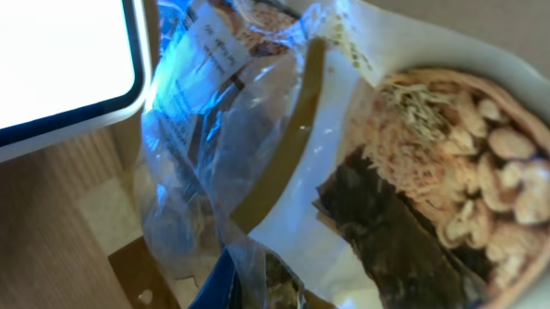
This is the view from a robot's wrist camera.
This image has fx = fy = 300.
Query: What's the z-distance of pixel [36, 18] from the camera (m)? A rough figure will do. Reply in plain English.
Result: It's 0.11 m away.
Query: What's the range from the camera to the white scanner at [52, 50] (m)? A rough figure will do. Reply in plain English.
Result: 0.12 m.
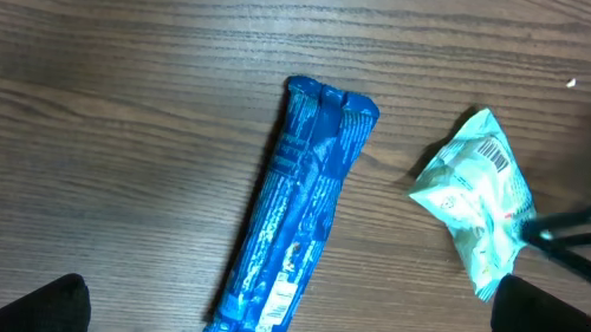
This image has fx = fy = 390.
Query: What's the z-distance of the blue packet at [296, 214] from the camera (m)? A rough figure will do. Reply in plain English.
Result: It's 0.25 m away.
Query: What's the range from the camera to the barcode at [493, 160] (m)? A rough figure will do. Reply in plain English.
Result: 0.28 m.
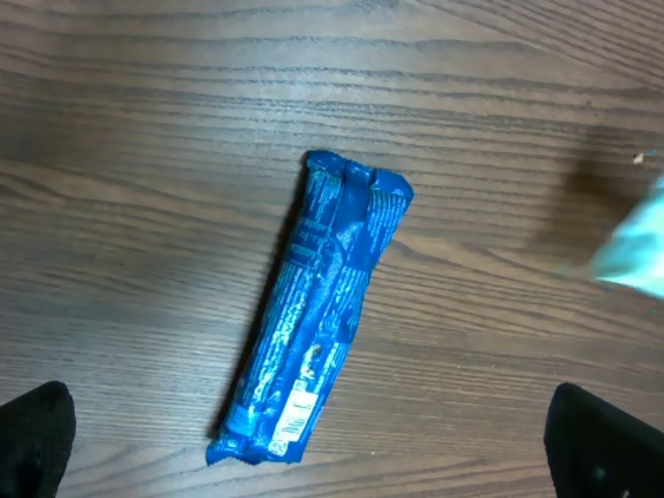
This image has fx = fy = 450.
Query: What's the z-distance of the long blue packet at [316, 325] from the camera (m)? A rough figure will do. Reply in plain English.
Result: It's 0.25 m away.
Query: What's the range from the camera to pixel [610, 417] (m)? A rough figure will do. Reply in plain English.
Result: 0.08 m.
